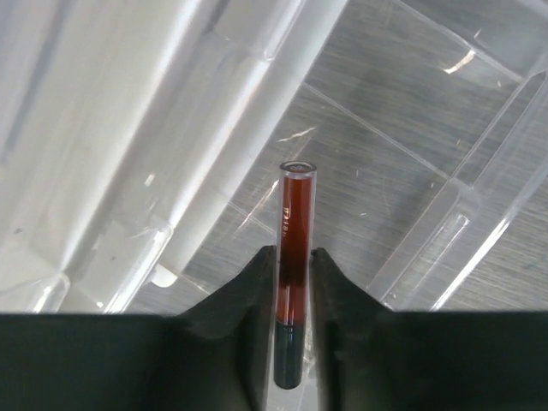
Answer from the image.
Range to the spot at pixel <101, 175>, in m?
0.25 m

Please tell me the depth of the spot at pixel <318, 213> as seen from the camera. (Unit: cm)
23 cm

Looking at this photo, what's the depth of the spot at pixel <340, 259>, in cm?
23 cm

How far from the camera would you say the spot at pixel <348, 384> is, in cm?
5 cm

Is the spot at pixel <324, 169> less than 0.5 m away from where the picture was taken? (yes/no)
Yes

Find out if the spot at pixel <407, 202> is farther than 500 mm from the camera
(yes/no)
No

